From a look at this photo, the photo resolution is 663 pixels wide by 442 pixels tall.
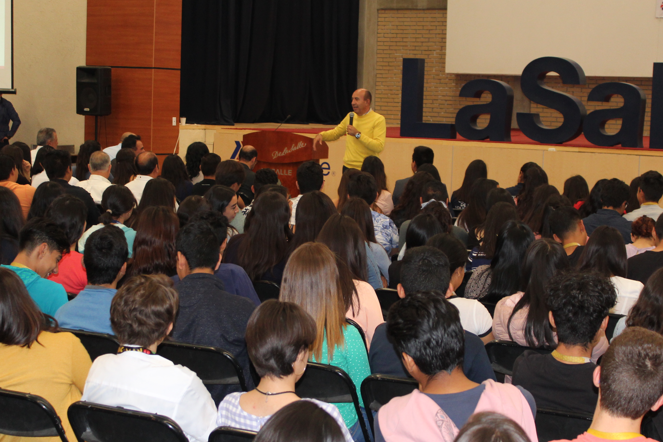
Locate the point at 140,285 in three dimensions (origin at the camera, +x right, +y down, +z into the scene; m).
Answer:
(-0.59, 0.20, 2.60)

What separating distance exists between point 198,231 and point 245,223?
108cm

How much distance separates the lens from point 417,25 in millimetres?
14436

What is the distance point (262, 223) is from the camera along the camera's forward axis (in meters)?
4.30

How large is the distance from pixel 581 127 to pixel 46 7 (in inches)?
301

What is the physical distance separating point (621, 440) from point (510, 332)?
144 centimetres

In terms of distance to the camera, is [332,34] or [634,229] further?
[332,34]

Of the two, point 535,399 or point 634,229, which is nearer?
point 535,399

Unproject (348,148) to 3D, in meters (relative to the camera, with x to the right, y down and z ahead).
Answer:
(0.18, -0.75, 8.63)

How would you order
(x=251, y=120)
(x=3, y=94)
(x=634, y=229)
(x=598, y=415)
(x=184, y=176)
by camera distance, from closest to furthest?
(x=598, y=415)
(x=634, y=229)
(x=184, y=176)
(x=3, y=94)
(x=251, y=120)

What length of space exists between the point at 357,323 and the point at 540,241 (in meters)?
0.86

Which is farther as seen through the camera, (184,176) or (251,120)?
(251,120)

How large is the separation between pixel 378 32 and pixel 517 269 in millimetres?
11531

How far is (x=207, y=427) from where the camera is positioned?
8.04 feet

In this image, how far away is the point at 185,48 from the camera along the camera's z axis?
14.2m

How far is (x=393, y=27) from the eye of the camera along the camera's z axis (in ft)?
48.1

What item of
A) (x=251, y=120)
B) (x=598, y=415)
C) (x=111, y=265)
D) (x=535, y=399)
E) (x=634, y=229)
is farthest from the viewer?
(x=251, y=120)

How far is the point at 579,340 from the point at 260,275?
198cm

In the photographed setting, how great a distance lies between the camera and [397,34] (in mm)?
14631

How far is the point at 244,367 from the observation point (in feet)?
10.5

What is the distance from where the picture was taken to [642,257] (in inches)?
173

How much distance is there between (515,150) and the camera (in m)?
9.49

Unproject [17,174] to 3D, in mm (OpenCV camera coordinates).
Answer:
(-2403, -358, 6432)
